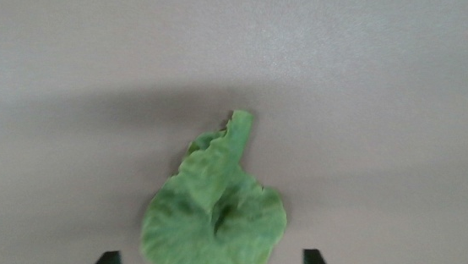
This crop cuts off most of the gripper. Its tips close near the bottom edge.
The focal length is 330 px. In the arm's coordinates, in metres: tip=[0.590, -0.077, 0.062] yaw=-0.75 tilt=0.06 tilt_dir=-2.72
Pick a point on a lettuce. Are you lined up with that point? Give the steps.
Lettuce: pixel (214, 224)
Where the gripper would land: (219, 208)
Gap right in the picture ≈ -0.003 m
Gap up in the picture ≈ -0.011 m
Picture right, in the arm's axes = (cos(yaw), sin(yaw)) = (cos(-0.75), sin(-0.75)) = (0.732, -0.682)
Picture up, in the arm's axes = (-sin(yaw), cos(yaw)) = (0.682, 0.732)
Move = gap right × picture right + gap up × picture up = -0.003 × (0.732, -0.682) + (-0.011) × (0.682, 0.732) = (-0.010, -0.006) m
Goal = tip + move = (0.590, -0.077) + (-0.010, -0.006) = (0.580, -0.083) m
Distance to move = √((-0.010)² + (-0.006)²) = 0.012 m
Lined up (within 0.02 m)? 0.012 < 0.02, so yes
